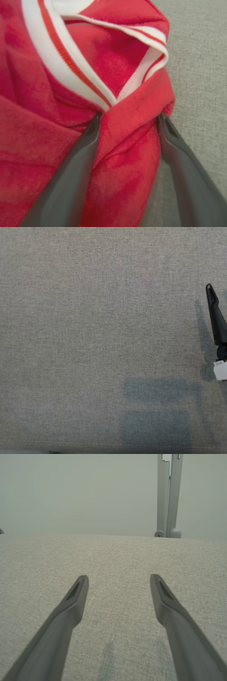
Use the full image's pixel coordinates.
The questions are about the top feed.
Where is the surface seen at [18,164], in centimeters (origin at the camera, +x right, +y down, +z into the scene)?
(-4.8, 2.6, 8.1)

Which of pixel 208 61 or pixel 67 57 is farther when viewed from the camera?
pixel 208 61

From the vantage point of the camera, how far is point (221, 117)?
0.302 ft

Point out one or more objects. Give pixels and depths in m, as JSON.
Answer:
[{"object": "collar", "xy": [56, 60], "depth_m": 0.087}]

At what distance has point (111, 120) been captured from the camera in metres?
0.091

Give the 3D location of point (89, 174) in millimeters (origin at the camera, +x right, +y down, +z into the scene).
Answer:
(-12, 30, 77)

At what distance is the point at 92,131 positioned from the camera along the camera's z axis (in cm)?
8.8

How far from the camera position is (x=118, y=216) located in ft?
0.238

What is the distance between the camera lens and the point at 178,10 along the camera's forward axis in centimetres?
16.7

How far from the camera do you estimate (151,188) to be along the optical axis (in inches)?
3.13

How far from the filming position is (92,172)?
0.277 feet

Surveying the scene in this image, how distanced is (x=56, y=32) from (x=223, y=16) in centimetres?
18.1

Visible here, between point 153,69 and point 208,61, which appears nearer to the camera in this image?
point 153,69

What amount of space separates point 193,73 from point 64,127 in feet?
0.325

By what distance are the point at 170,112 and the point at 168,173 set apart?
37 mm

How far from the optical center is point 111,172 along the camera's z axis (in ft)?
0.271

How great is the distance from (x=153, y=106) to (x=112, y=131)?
0.097 feet

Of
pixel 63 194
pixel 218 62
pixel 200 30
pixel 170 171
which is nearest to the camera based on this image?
pixel 63 194
